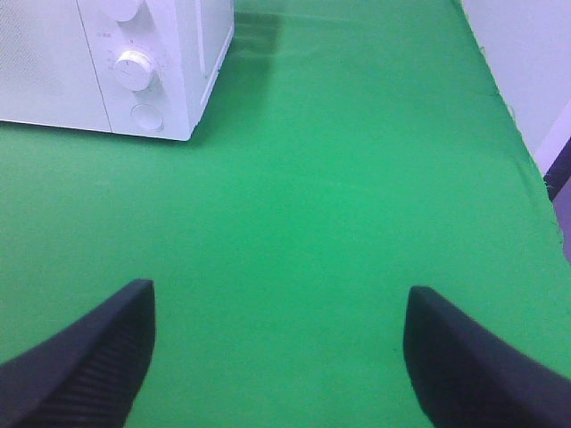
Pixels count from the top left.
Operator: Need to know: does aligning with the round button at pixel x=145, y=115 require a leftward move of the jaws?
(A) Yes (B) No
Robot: A
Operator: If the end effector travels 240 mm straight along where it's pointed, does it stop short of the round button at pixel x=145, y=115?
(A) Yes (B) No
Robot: A
